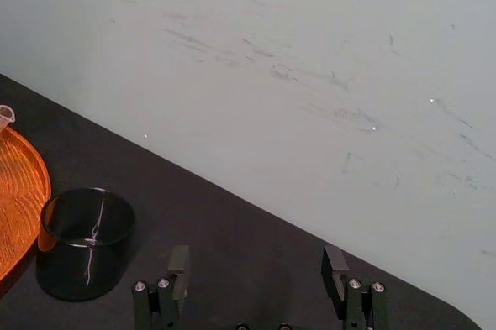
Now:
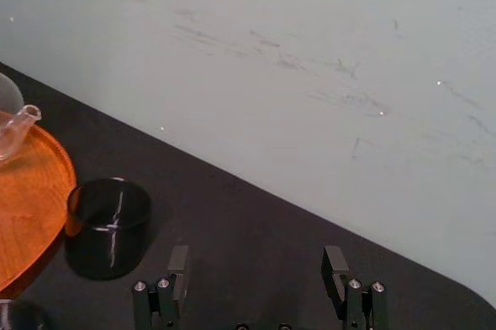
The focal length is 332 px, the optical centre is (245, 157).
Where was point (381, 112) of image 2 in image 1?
[373, 128]
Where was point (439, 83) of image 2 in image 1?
[431, 101]
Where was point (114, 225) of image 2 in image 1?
[93, 240]
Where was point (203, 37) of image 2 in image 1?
[194, 43]
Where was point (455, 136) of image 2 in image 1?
[446, 154]
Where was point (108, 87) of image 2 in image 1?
[90, 90]
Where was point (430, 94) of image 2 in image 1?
[423, 111]
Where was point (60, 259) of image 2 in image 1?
[30, 277]
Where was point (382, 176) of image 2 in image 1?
[371, 192]
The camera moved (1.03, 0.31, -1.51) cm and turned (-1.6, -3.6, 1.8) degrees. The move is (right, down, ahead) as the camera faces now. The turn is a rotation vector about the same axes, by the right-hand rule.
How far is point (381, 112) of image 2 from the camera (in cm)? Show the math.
Same point in image 1: (373, 128)
Lens distortion: small
With the camera's turn undone = (373, 128) rotated by (1.6, 3.6, -1.8) degrees = (397, 113)
Shift in x = 397 − 381 = 16 px
Pixels from centre = 397 − 245 = 152 px
Depth = (focal length × move right − pixels from centre × move ahead) ÷ shift = (332 × 1.03 − 152 × (-1.51)) ÷ 16 = (341.96 − (-229.52)) ÷ 16 = 571.48 ÷ 16 = 35.7 cm
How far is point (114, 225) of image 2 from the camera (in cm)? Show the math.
Same point in image 1: (93, 240)
Lens distortion: small
With the camera's turn undone = (93, 240) rotated by (1.6, 3.6, -1.8) degrees = (121, 232)
Shift in x = 121 − 114 = 7 px, too small to triangulate
Estimated depth ≈ 31.3 cm
